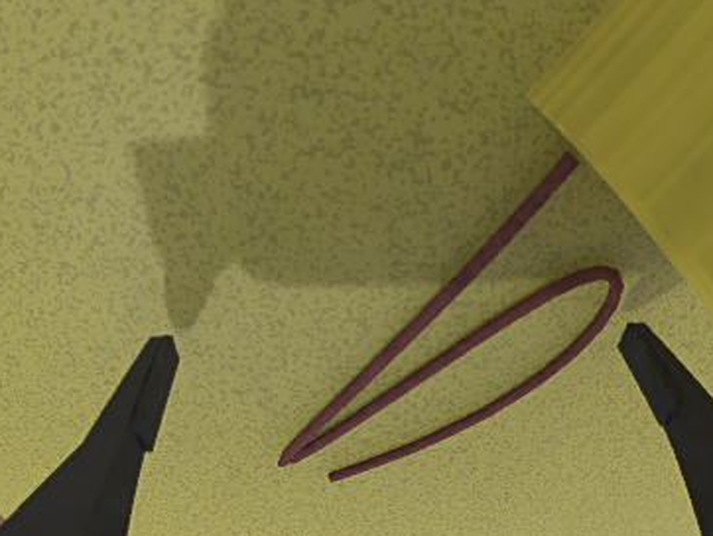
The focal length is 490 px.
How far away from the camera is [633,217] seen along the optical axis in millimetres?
91

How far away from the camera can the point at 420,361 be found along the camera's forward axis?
0.11 meters

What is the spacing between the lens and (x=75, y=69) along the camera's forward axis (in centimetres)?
6.7

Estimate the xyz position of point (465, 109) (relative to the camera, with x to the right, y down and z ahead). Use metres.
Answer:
(0.018, -0.026, 0.076)

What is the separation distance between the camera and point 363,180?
0.08m

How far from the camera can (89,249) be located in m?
0.09

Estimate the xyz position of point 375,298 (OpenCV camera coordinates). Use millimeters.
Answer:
(4, 6, 99)

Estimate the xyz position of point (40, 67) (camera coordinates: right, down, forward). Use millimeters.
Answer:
(-53, -33, 66)

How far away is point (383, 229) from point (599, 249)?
0.05 m

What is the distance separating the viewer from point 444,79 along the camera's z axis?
0.240 feet

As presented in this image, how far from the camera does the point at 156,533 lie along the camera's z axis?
0.17 meters

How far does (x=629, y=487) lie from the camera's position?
0.557 feet

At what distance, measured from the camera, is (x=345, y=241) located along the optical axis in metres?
0.09

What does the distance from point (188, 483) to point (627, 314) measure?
0.14 metres
